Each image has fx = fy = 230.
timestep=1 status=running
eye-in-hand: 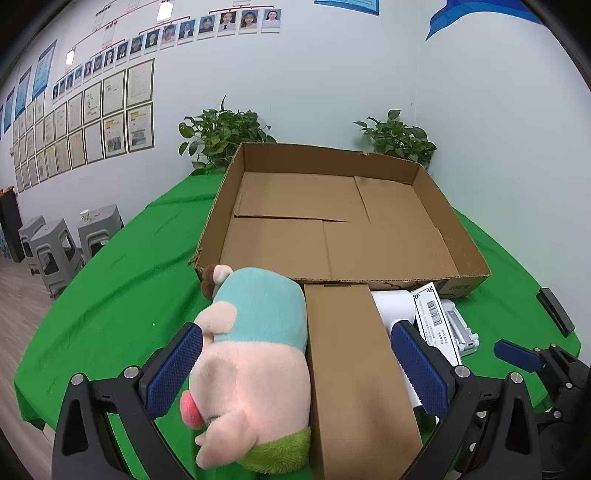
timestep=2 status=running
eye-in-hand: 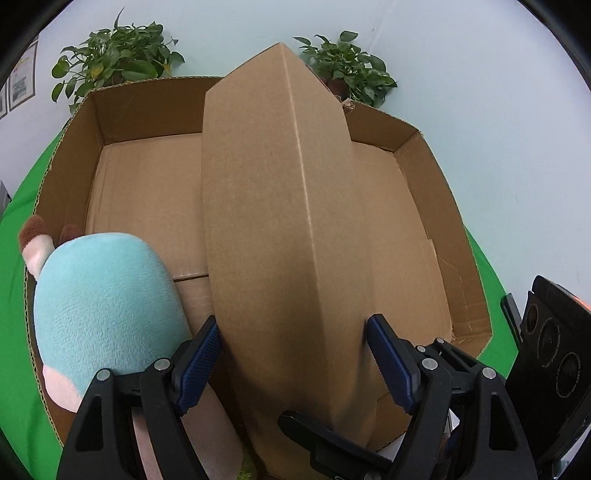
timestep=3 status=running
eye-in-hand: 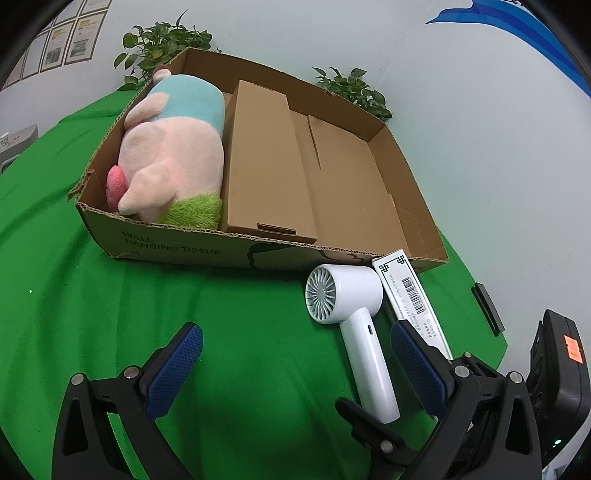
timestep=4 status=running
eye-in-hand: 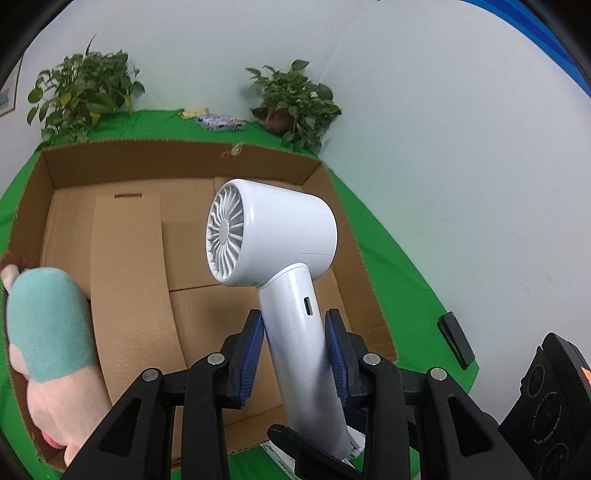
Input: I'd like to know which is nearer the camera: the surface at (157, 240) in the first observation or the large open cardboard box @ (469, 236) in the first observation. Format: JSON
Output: {"answer": "large open cardboard box @ (469, 236) in the first observation"}
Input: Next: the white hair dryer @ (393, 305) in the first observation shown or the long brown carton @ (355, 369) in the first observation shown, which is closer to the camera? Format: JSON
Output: {"answer": "long brown carton"}
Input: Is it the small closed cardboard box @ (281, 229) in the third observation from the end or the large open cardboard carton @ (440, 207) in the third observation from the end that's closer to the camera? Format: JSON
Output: {"answer": "small closed cardboard box"}
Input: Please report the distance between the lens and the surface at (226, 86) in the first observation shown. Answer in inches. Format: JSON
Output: {"answer_in": 40.3}
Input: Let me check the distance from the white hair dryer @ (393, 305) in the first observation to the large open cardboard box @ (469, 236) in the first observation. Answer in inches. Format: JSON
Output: {"answer_in": 10.5}
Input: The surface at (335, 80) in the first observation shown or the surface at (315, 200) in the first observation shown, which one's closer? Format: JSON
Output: {"answer": "surface at (315, 200) in the first observation shown"}
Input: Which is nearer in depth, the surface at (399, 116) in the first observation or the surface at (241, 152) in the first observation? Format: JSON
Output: {"answer": "surface at (241, 152) in the first observation"}
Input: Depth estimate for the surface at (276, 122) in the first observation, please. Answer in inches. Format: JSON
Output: {"answer_in": 46.5}
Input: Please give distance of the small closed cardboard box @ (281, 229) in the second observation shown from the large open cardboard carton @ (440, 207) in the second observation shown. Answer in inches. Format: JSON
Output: {"answer_in": 12.0}
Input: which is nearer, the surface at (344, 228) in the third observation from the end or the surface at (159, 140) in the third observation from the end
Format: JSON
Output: {"answer": "surface at (344, 228) in the third observation from the end"}
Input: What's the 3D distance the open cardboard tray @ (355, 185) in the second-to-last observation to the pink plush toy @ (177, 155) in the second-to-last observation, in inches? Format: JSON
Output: {"answer_in": 12.2}
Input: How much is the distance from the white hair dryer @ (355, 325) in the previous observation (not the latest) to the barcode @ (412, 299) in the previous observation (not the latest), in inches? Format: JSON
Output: {"answer_in": 2.5}
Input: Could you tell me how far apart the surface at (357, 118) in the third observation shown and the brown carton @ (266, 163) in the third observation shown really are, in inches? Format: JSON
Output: {"answer_in": 13.9}
